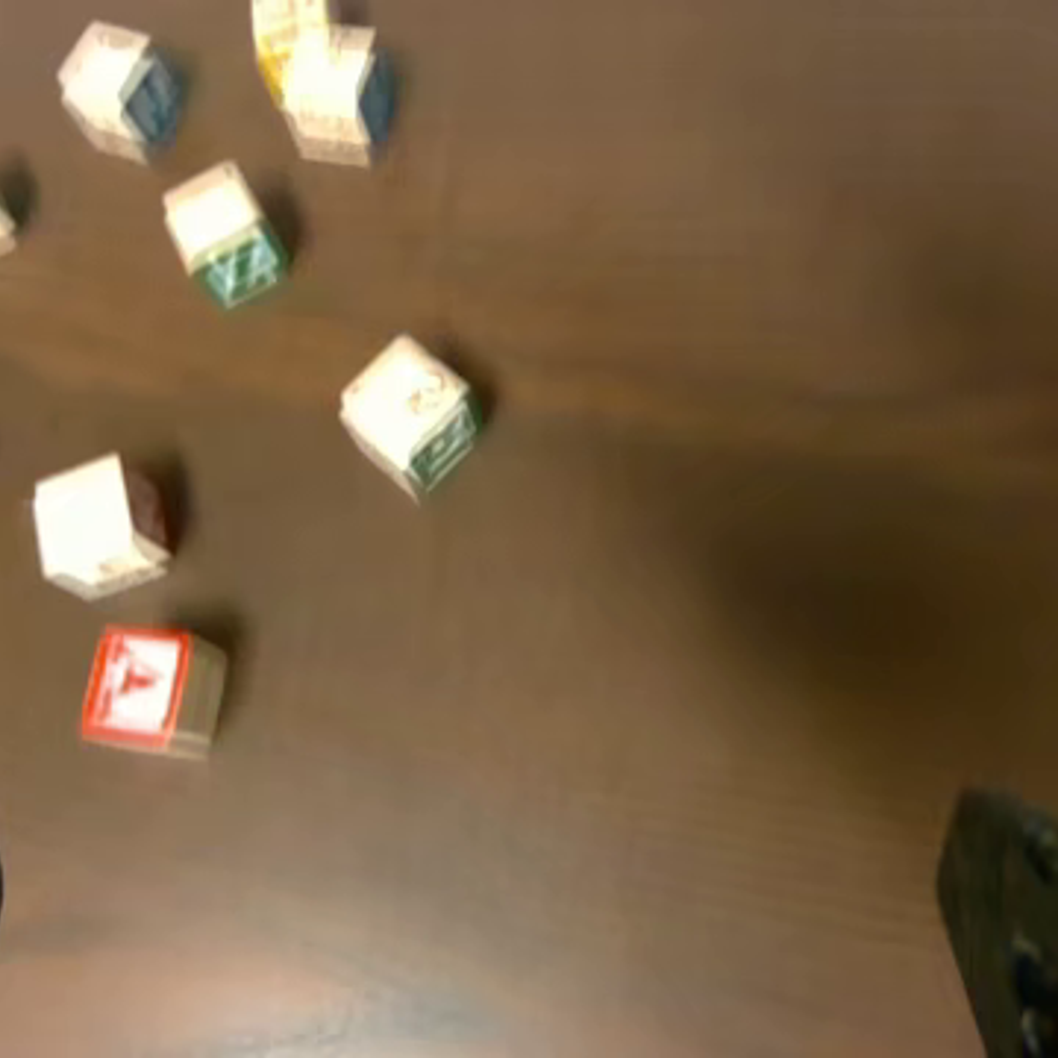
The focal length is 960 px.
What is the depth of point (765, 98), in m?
0.347
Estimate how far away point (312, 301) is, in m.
0.353
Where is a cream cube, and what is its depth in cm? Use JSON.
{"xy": [95, 501], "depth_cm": 30.6}
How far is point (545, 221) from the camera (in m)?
0.347
